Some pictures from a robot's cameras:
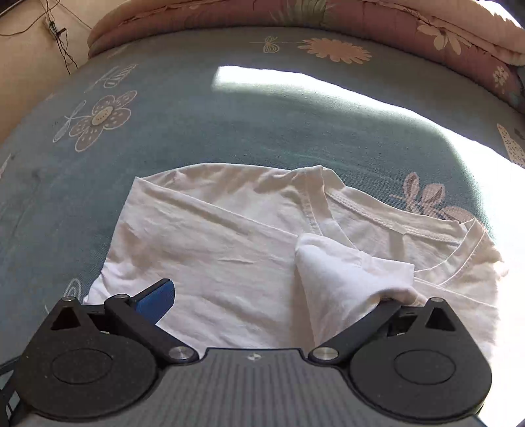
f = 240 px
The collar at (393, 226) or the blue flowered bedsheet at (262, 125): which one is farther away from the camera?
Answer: The blue flowered bedsheet
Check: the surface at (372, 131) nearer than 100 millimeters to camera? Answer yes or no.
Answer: No
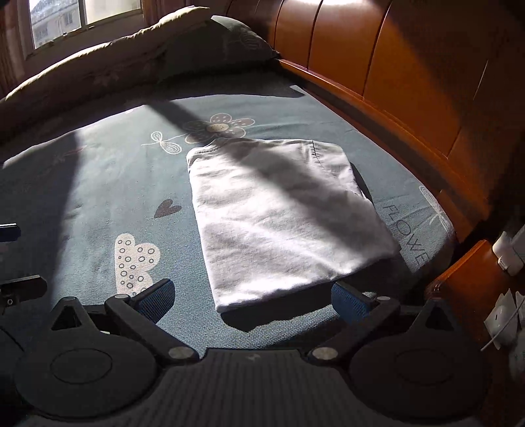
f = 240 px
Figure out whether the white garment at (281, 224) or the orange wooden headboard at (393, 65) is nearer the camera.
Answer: The white garment
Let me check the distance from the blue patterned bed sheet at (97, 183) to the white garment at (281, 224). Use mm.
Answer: 349 millimeters
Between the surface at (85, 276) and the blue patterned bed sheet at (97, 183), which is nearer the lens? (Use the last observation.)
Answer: The surface at (85, 276)
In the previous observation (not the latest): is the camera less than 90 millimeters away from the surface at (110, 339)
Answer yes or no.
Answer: Yes
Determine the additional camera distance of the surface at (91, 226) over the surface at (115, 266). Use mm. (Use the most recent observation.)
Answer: 44 millimeters
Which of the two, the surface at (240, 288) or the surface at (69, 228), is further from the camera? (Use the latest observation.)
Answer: The surface at (69, 228)
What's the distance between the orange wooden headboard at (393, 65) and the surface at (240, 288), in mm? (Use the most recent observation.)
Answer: 509 millimeters
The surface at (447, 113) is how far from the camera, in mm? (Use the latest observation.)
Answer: 294 millimeters
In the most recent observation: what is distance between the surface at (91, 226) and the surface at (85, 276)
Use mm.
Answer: 91 millimeters
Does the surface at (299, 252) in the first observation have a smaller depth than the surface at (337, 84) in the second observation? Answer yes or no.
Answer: Yes
